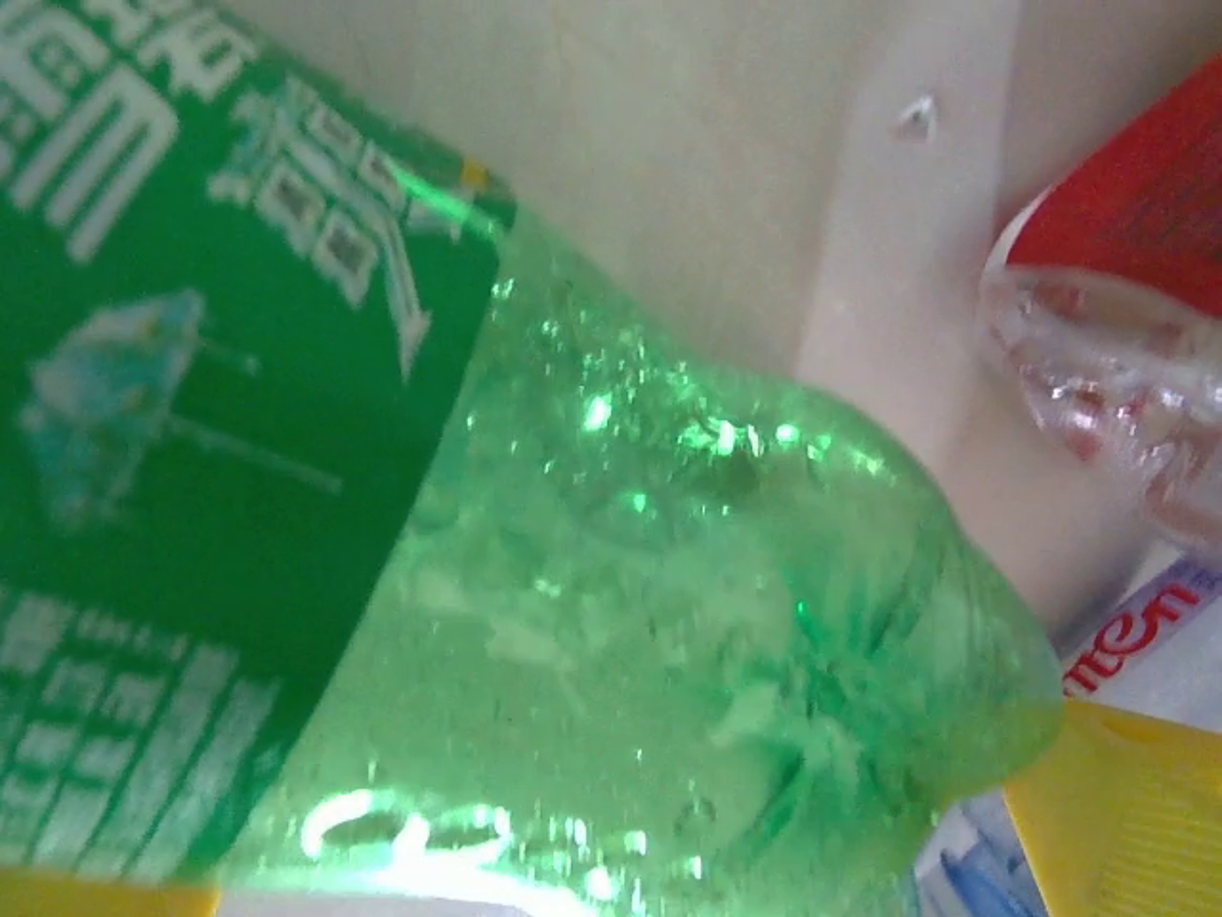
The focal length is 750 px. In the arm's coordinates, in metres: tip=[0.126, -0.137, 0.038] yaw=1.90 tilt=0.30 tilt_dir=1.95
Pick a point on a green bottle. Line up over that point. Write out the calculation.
Green bottle: pixel (631, 631)
Going straight down, the gripper lands at: (624, 736)
Gap right in the picture ~ -0.002 m
Gap up in the picture ~ 0.023 m
Picture right, in the arm's axes = (cos(yaw), sin(yaw)) = (cos(1.90), sin(1.90)) = (-0.323, 0.946)
Picture up, in the arm's axes = (-sin(yaw), cos(yaw)) = (-0.946, -0.323)
Move = gap right * picture right + gap up * picture up = -0.002 * (-0.323, 0.946) + 0.023 * (-0.946, -0.323) = (-0.021, -0.009) m
New position = tip + move = (0.126, -0.137) + (-0.021, -0.009) = (0.105, -0.146) m
Length of the move = sqrt((-0.021)**2 + (-0.009)**2) = 0.023 m
Lined up to begin with (within 0.02 m)? 0.023 >= 0.02, so no
